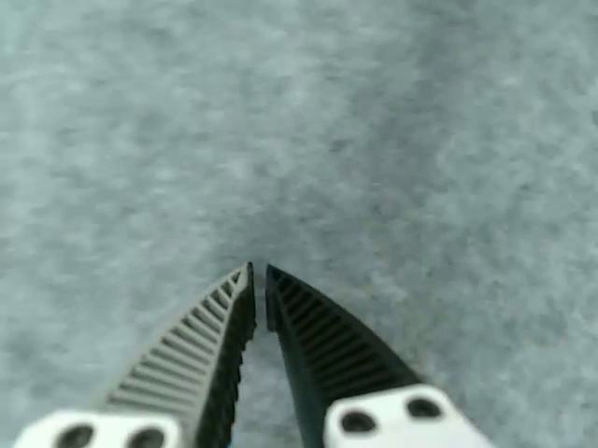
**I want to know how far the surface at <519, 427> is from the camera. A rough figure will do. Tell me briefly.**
The scene depth at the surface at <519, 427> is 15 cm.

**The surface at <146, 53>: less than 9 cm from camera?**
no

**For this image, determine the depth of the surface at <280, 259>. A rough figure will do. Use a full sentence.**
The distance from the camera to the surface at <280, 259> is 14 cm.

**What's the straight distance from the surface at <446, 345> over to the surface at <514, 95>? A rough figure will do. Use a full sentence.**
Between the surface at <446, 345> and the surface at <514, 95>, the distance is 9 cm.

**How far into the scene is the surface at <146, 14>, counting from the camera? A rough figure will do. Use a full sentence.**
The estimated depth of the surface at <146, 14> from the camera is 13 cm.

